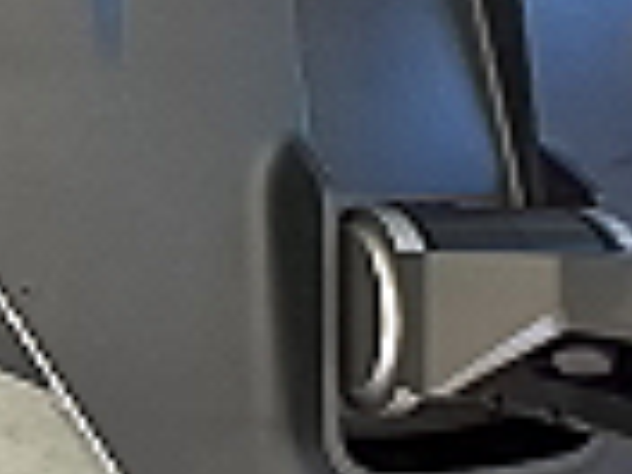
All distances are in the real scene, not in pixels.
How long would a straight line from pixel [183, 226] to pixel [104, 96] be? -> Around 0.096 m.
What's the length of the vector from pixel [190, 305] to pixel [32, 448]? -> About 0.397 m.
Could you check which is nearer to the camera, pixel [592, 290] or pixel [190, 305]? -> That would be pixel [592, 290].
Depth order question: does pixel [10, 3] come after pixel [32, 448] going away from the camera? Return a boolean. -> false
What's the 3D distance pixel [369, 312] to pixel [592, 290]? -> Around 0.128 m.
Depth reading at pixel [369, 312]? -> I'd estimate 0.369 m.
